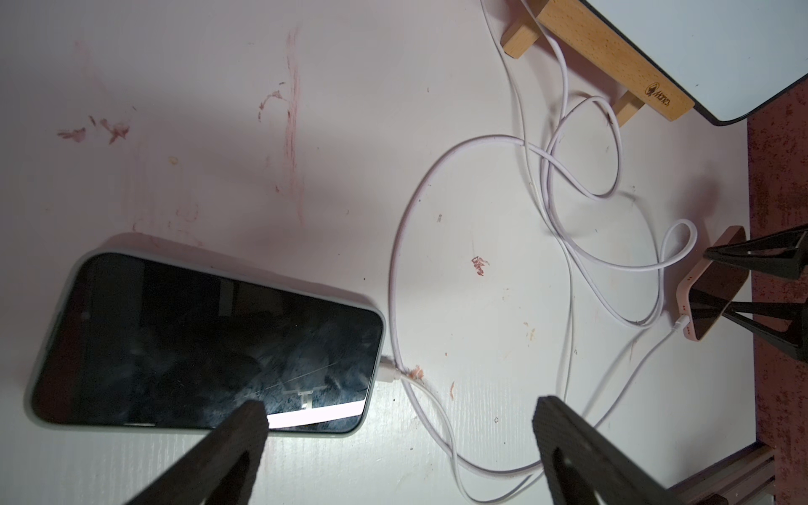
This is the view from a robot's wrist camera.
Depth-wise, along the approach, the phone at 175,341 lies in front of the fingers by 4.0 centimetres.
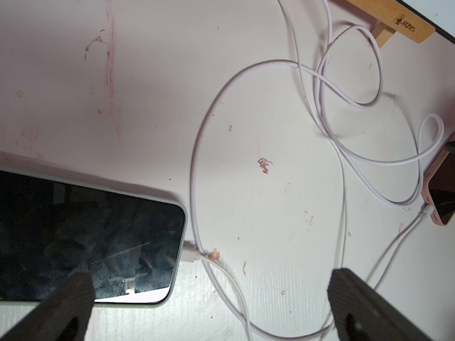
Depth-wise, along the approach, the phone at 22,229 lies in front of the fingers by 5.3 centimetres.
